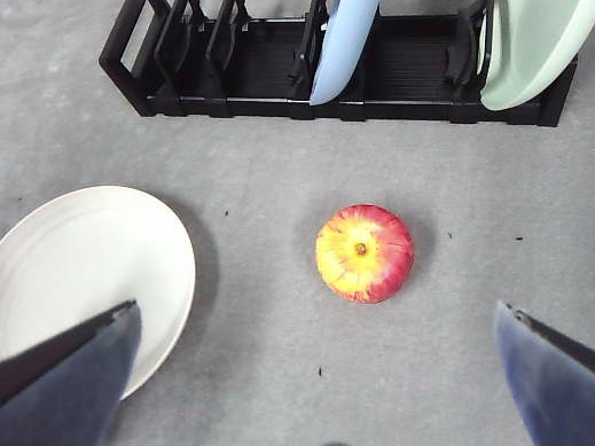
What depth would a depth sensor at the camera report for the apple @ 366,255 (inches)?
14in.
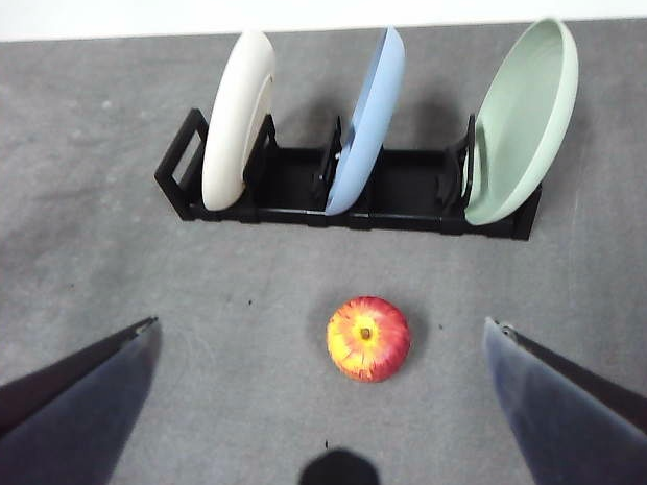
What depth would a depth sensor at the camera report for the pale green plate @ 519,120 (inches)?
19in.
